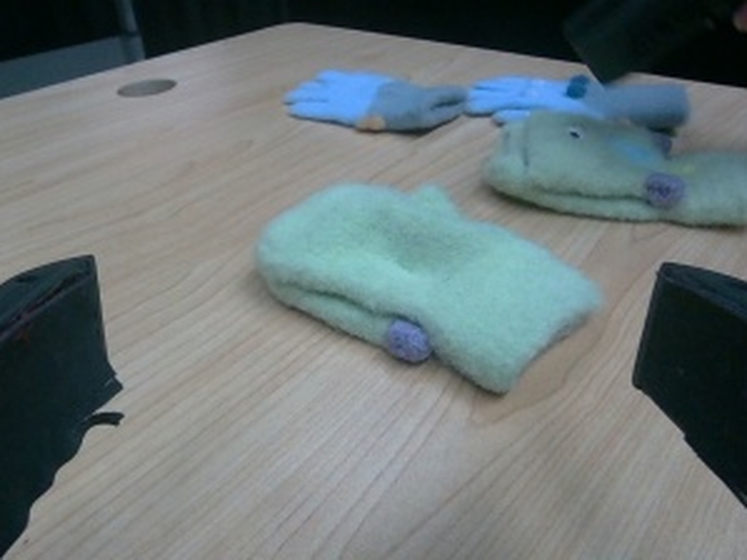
the plain green mitten at (428,281) observed depth = 18.7 centimeters
the plain green mitten at (428,281) estimated length = 10.7 centimeters
